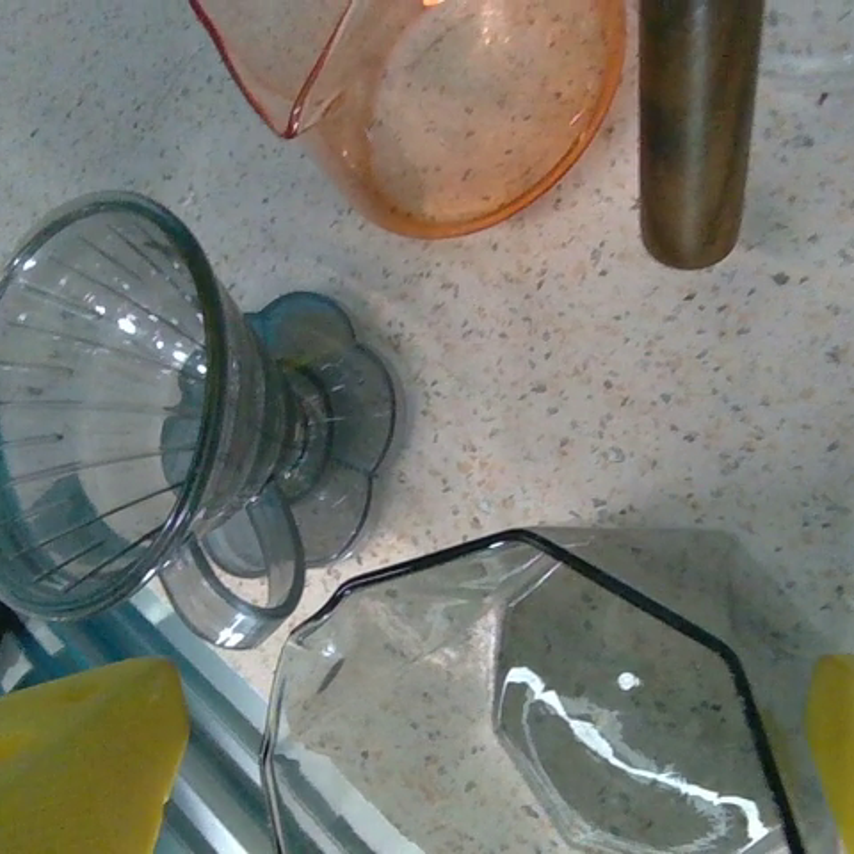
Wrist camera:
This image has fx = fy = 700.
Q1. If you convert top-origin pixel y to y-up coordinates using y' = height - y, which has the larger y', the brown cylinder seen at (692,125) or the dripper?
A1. the brown cylinder

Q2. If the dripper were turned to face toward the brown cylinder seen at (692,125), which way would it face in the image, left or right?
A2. right

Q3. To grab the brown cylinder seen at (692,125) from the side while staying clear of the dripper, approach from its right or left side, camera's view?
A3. right

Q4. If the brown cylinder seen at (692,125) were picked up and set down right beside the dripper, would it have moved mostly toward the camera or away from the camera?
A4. away from the camera

